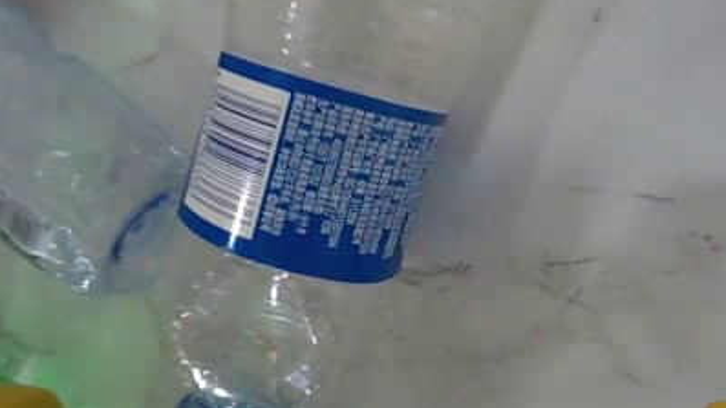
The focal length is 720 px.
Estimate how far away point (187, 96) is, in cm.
22.9
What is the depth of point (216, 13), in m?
0.23
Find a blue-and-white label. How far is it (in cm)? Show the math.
Location: (309, 171)
Edge pixels: (197, 145), (415, 206)
Span in pixels = √((415 − 197)² + (206 − 145)²) = 226 px
Real span ≈ 5.2 cm
Depth = focal length × real span / span in pixels = 720 × 5.2 / 226 = 16.6 cm
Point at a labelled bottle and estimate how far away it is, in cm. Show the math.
Location: (355, 8)
Edge pixels: (192, 163), (411, 217)
Span in pixels = √((411 − 192)² + (217 − 163)²) = 226 px
Real span ≈ 5.2 cm
Depth = focal length × real span / span in pixels = 720 × 5.2 / 226 = 16.6 cm
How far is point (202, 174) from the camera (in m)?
0.16
